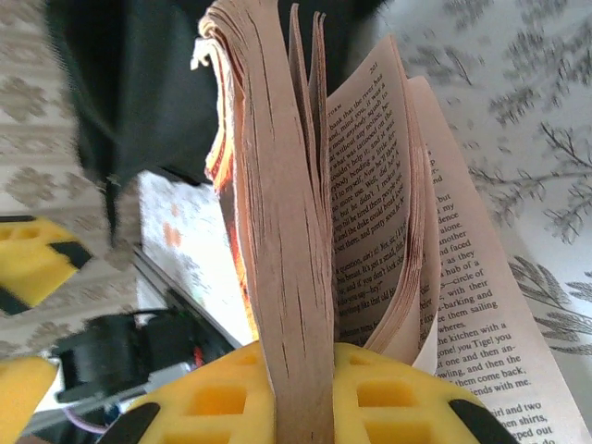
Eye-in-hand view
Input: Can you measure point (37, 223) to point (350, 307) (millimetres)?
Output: Around 187 millimetres
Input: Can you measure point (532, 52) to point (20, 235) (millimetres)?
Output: Around 264 millimetres
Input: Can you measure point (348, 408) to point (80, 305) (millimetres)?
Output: Around 763 millimetres
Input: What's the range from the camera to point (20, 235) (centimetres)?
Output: Around 19.7 centimetres
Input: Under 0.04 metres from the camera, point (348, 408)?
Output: No
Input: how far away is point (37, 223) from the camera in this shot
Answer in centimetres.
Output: Around 20.5 centimetres
